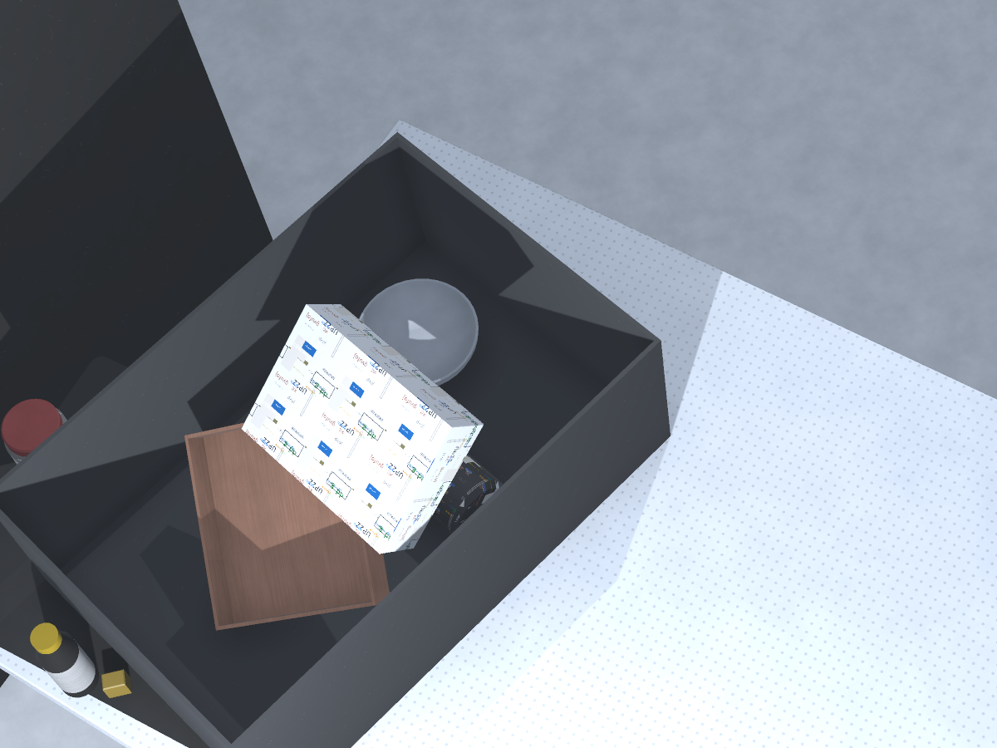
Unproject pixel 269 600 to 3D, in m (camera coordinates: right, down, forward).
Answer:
(-0.248, 0.246, 2.270)

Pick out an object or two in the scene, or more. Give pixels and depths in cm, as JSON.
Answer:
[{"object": "tray", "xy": [272, 538], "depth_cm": 226.6}, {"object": "block", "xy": [116, 683], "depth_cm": 225.3}]

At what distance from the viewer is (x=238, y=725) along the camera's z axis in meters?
2.241

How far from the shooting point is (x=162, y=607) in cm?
231.8

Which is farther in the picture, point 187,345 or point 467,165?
point 467,165

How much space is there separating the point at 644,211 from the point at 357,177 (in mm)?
1127

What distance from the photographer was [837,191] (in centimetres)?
334.1

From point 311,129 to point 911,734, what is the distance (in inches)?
68.53

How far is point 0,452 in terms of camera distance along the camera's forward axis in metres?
2.820

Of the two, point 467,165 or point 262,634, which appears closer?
point 262,634

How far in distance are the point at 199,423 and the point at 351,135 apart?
3.988ft

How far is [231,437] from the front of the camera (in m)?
2.290

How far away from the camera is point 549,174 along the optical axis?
3421 mm

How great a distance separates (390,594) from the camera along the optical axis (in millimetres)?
2056

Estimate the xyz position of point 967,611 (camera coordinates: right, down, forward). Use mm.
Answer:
(495, 251, 2210)

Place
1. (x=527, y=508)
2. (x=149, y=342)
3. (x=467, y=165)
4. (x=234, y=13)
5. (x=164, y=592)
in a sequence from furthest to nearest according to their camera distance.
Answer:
(x=234, y=13) → (x=149, y=342) → (x=467, y=165) → (x=164, y=592) → (x=527, y=508)

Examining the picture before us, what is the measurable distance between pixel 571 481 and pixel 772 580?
246 mm

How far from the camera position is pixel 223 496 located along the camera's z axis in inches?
90.38
